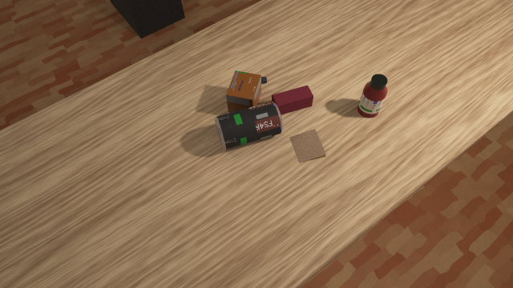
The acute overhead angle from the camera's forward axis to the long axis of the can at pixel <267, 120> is 74°.
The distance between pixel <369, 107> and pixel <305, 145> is 0.150 m.
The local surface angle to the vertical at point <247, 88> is 90°.
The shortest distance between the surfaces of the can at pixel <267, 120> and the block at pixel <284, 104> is 0.007 m.
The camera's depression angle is 58°.
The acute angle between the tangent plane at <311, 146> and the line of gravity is 80°.
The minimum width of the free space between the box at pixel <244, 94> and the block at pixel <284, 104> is 0.029 m.
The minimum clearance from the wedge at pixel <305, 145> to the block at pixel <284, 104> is 0.057 m.
